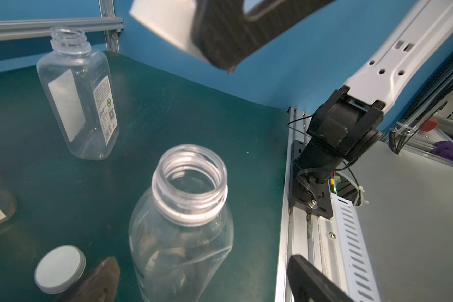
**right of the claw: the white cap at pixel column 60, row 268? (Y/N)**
N

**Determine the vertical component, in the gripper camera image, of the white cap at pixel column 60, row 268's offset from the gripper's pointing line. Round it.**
Down: 3 in

